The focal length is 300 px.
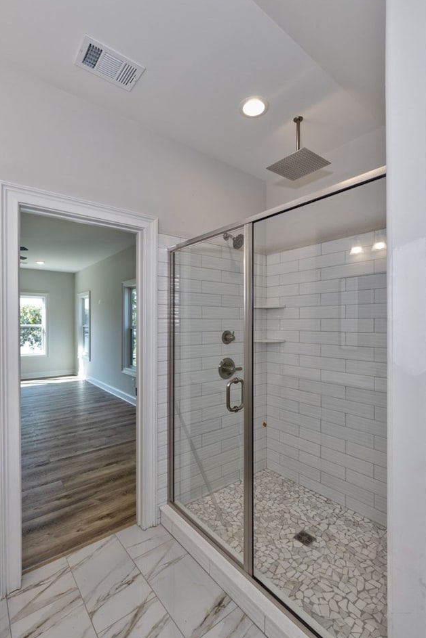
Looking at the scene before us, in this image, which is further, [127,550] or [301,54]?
[127,550]

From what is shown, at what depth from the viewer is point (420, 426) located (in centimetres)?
53

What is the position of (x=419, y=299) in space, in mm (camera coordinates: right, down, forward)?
(367, -34, 537)

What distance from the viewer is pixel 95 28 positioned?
4.55 ft

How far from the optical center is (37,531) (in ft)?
6.81

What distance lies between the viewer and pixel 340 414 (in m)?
2.24

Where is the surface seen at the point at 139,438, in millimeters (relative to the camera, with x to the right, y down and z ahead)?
(-513, 835, 2102)

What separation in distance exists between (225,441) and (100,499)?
1211 millimetres

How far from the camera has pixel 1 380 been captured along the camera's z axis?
1547 mm

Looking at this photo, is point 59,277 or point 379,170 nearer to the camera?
point 379,170

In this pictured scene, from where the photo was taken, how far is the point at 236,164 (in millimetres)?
2582

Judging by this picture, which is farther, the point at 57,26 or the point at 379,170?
the point at 57,26

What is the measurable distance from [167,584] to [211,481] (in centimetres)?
69

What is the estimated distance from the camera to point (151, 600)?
154 centimetres

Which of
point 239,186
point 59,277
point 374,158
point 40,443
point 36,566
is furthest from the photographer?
point 59,277

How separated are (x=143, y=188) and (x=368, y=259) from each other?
1617 mm

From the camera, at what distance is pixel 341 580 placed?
1649 mm

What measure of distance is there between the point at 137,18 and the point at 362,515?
316 centimetres

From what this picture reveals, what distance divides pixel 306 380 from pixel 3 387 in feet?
6.73

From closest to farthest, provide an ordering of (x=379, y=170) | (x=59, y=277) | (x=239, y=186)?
1. (x=379, y=170)
2. (x=239, y=186)
3. (x=59, y=277)

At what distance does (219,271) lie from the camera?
7.14 ft

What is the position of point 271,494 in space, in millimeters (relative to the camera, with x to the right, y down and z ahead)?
(454, 1363, 2332)

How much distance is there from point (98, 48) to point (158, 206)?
861mm
